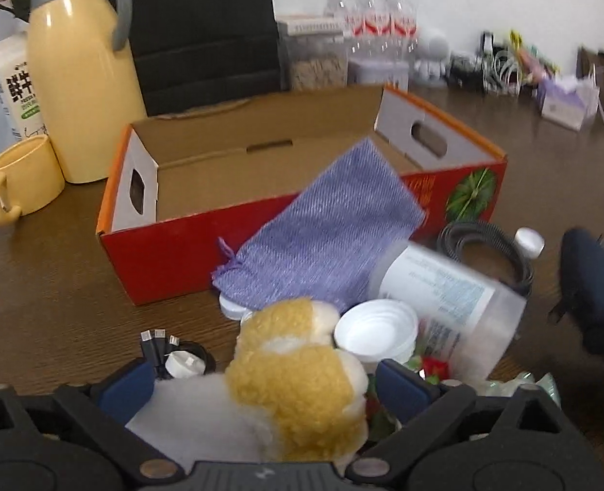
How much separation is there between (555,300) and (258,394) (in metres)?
0.258

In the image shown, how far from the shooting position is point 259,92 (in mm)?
561

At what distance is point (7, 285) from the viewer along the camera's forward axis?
273mm

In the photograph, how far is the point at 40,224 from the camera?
35.1 cm

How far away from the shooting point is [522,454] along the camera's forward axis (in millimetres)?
54

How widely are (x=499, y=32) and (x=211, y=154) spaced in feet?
2.726

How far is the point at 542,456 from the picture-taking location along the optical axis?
2.05 inches

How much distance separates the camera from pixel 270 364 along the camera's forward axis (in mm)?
129

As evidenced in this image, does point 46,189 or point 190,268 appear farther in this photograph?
point 46,189

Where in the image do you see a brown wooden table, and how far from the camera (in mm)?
(40, 289), 269 mm

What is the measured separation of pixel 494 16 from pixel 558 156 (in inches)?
19.77

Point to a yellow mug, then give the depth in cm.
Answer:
(21, 182), 34.3 cm

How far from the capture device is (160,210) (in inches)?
13.73

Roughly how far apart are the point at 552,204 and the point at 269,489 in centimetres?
44.0

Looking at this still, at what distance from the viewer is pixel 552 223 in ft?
1.066

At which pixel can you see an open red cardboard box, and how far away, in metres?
(181, 255), 0.231 metres

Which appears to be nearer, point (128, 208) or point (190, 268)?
point (190, 268)

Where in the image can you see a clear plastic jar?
(448, 304)

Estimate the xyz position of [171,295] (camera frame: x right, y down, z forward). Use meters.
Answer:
(-0.096, 0.036, 0.253)

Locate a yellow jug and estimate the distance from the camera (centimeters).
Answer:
(84, 71), 33.1 centimeters

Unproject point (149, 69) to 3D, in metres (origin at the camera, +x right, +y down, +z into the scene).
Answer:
(-0.228, -0.280, 0.483)

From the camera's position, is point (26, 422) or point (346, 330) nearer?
point (26, 422)

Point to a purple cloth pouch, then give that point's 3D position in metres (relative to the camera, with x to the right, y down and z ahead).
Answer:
(317, 241), at (0.010, -0.003, 0.249)
